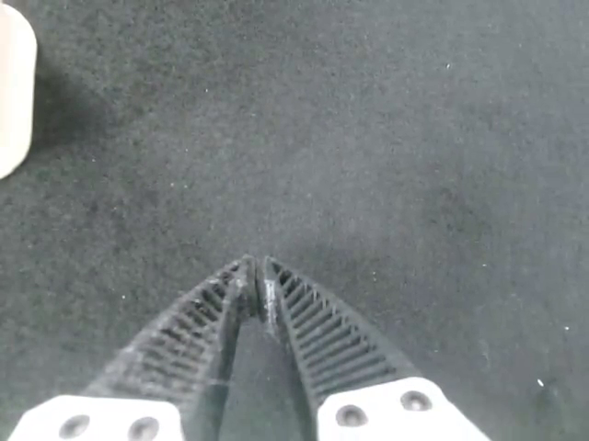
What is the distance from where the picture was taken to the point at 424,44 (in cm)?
19.4

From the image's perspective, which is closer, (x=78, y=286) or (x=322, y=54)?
(x=78, y=286)

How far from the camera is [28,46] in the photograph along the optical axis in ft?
0.47

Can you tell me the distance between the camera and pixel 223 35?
0.18m

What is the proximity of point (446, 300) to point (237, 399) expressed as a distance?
9.0cm

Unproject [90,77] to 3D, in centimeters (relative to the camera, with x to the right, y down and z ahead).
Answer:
(-7.6, -5.3, 16.1)

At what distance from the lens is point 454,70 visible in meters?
0.19

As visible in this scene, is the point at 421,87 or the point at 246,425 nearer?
the point at 246,425

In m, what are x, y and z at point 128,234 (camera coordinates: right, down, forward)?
(-0.058, 0.007, 0.152)

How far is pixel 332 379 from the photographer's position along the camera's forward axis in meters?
0.09

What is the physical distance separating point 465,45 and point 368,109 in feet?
0.20

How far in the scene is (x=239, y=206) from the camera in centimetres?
16.2

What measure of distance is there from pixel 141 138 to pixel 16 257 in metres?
0.06

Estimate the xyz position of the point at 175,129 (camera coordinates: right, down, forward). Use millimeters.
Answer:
(-44, -33, 162)

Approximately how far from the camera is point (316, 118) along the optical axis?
17.5 centimetres

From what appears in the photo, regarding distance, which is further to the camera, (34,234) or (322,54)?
(322,54)

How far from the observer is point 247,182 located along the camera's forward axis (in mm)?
163

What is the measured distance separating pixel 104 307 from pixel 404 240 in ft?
0.38

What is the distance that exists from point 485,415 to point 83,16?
223 millimetres

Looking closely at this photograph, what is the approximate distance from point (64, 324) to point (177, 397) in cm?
8.0

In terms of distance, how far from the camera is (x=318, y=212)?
16.8 cm
